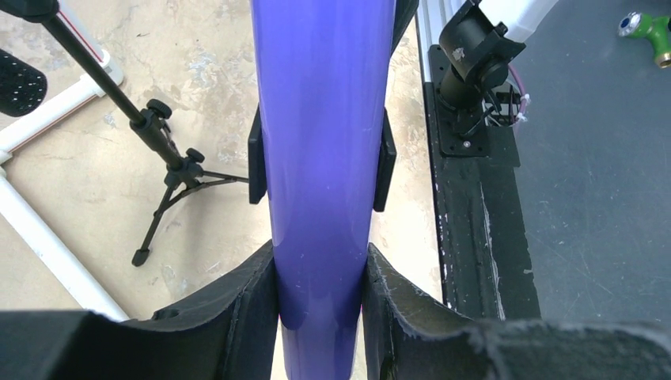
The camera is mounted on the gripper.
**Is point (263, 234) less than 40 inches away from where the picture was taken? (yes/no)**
yes

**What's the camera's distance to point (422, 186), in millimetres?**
about 464 millimetres

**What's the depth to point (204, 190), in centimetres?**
about 44.4 centimetres

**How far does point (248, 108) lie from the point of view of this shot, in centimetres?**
about 49.4 centimetres

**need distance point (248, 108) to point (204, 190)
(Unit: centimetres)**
about 13.6 centimetres

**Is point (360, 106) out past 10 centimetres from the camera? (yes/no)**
no

